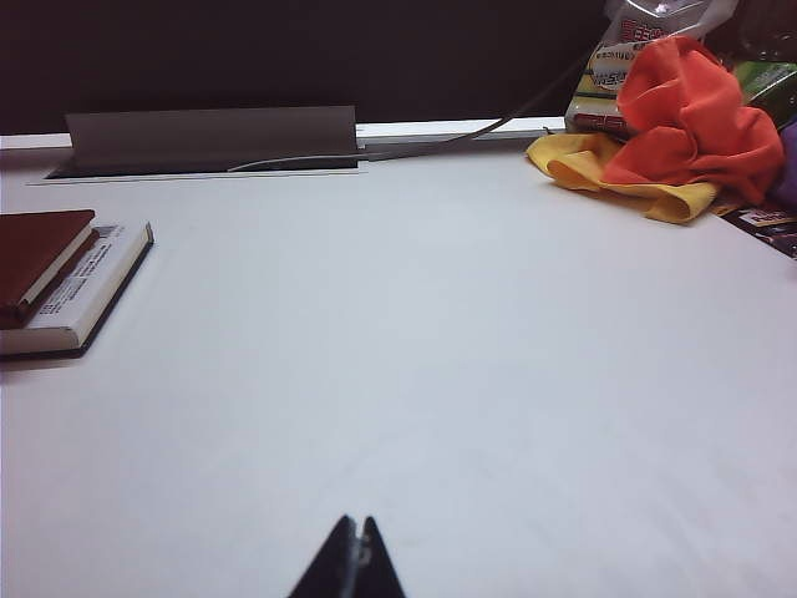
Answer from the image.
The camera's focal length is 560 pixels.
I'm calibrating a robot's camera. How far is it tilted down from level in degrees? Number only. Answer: 31
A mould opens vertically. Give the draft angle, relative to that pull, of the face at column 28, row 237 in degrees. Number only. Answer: 89
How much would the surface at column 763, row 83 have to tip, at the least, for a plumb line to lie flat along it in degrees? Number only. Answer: 54
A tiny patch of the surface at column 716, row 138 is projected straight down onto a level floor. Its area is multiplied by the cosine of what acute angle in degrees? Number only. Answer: 82
